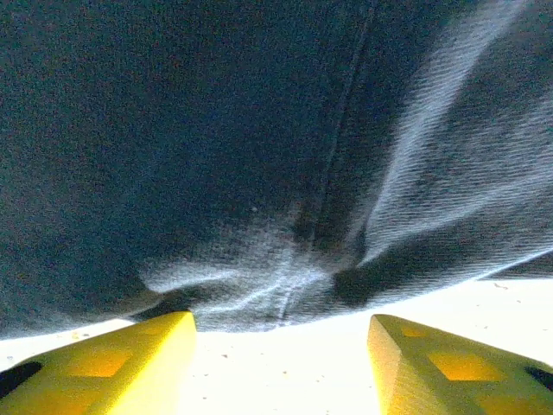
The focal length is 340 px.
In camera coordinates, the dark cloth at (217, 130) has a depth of 72 mm.
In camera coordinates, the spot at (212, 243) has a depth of 76 mm.
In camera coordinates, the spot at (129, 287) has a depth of 83 mm.
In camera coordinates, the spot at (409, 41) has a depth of 61 mm.
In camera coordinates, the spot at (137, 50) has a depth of 69 mm.
